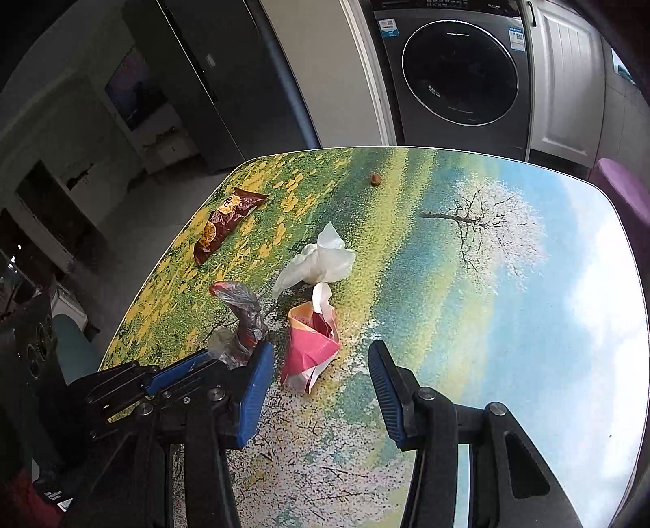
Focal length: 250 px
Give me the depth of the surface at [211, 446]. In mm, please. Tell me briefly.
Roughly 53 millimeters.

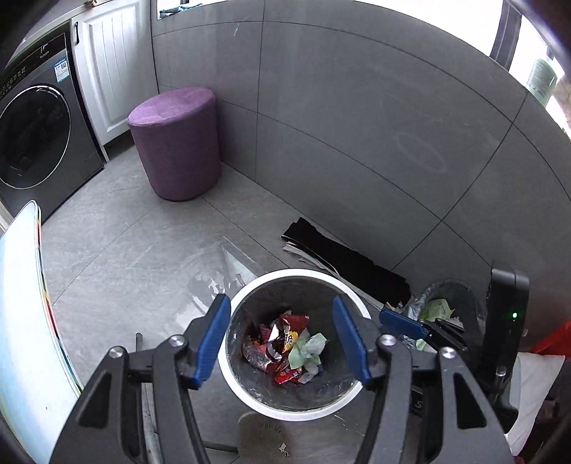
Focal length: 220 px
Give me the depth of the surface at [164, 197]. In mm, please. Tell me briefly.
Roughly 747 millimeters.

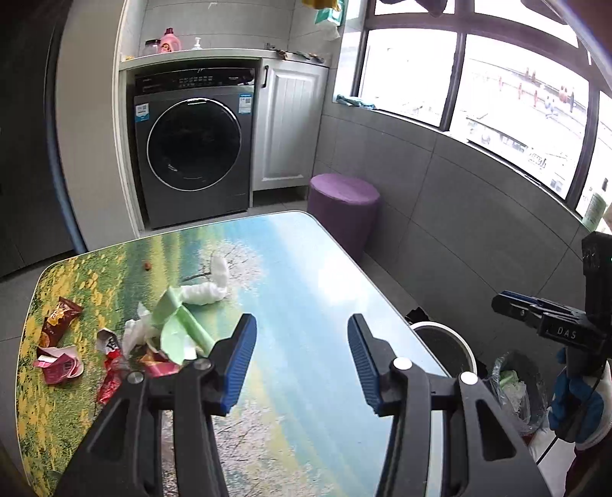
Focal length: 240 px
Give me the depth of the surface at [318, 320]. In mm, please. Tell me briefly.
Roughly 277 millimeters.

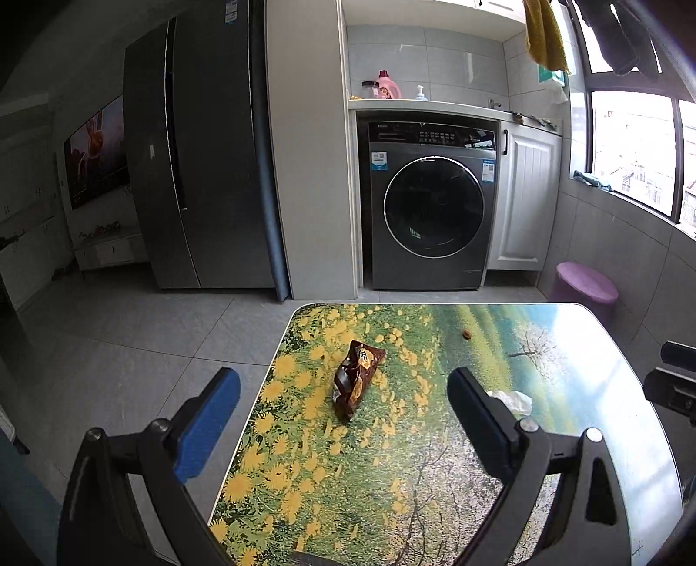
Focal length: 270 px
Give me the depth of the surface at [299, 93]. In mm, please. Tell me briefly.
Roughly 841 millimeters.

